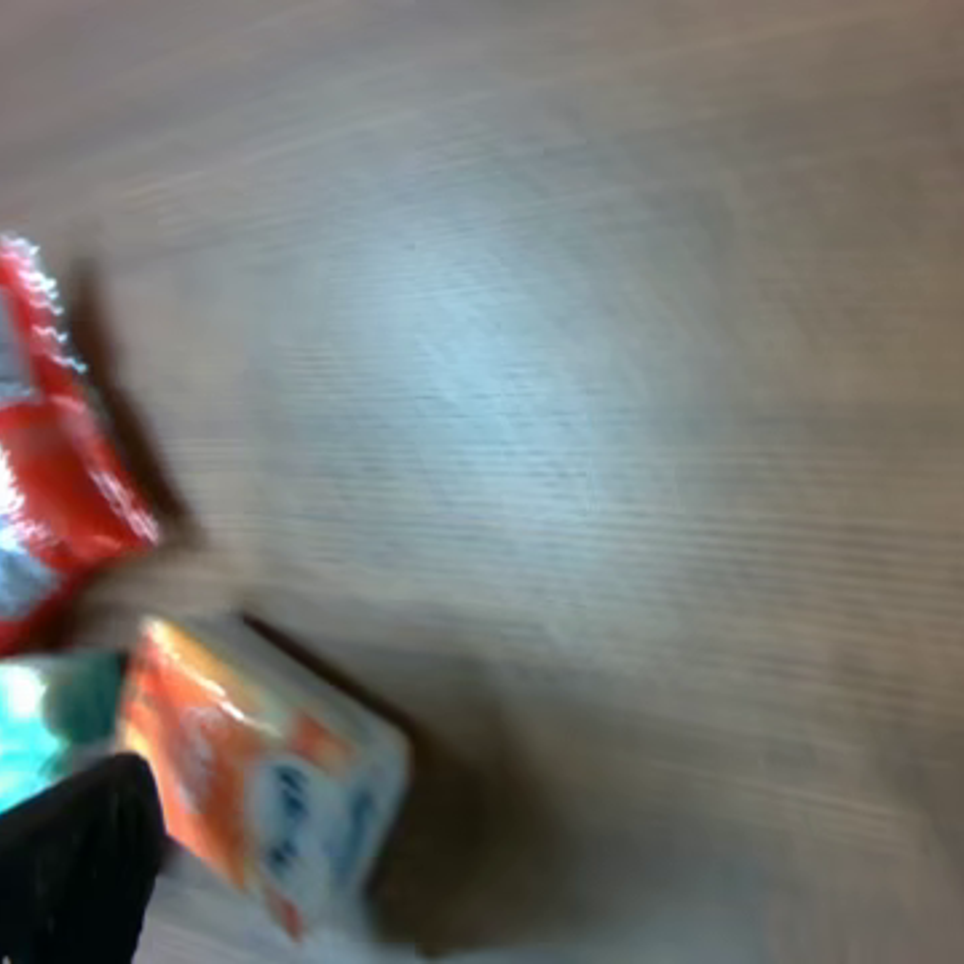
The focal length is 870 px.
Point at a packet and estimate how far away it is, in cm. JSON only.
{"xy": [279, 761], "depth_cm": 20.2}
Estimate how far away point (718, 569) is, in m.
0.181
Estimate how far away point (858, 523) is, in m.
0.169
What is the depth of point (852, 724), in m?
0.168
